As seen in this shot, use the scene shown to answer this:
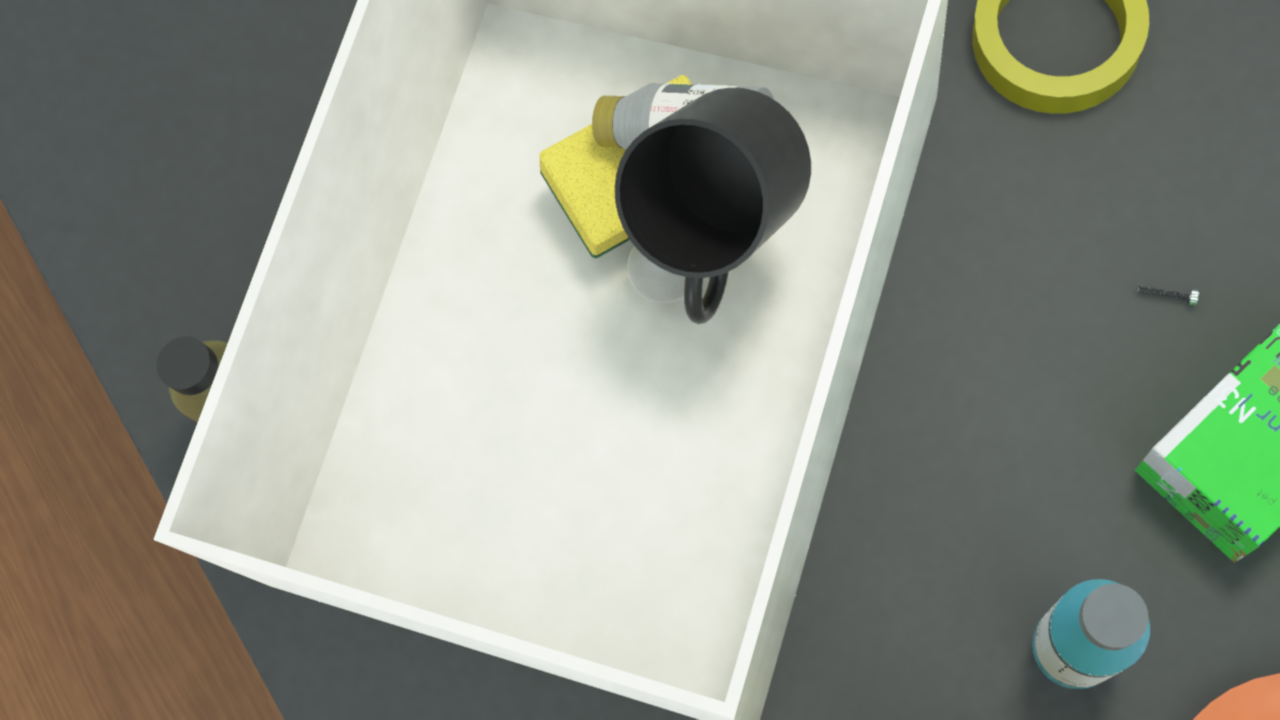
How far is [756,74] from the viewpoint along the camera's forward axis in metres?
1.02

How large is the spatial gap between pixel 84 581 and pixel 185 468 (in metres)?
0.93

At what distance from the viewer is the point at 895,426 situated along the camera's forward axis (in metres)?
0.95

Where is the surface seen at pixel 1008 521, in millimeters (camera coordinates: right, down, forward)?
(209, 92, 925)

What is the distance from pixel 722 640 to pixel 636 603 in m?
0.05

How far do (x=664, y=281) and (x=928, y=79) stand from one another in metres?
0.19

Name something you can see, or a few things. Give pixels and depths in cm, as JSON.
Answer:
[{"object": "bolt", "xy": [1189, 297], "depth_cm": 94.0}]

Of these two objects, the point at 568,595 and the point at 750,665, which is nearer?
the point at 750,665

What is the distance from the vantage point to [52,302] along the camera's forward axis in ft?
5.75

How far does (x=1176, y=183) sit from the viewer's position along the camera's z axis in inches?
38.04

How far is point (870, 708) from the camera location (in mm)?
907

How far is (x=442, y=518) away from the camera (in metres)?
0.96

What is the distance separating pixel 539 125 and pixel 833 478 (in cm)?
29.0

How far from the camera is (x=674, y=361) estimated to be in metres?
0.97

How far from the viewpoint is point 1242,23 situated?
0.99 metres

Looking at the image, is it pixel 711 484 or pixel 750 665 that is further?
pixel 711 484

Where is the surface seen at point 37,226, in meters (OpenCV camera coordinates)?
(-0.390, -0.086, 1.054)

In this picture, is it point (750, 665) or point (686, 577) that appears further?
point (686, 577)
